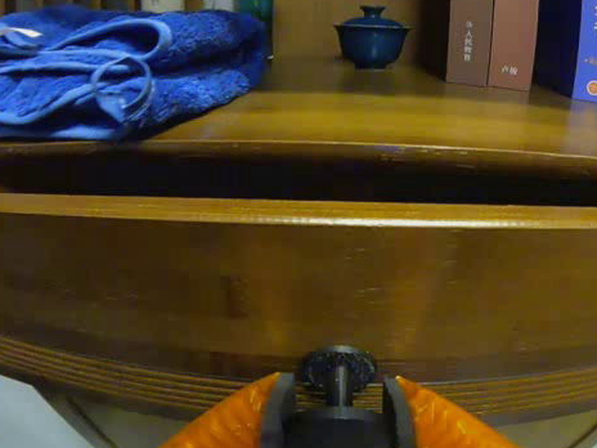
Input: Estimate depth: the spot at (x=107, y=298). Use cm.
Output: 13.5cm
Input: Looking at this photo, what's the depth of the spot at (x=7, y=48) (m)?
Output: 0.175m
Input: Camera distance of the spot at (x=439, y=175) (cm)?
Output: 15.6cm
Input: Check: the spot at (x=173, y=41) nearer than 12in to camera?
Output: yep
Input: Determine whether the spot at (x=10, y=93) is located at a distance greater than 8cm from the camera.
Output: yep
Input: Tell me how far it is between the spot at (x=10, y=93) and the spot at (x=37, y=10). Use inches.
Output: 4.7in
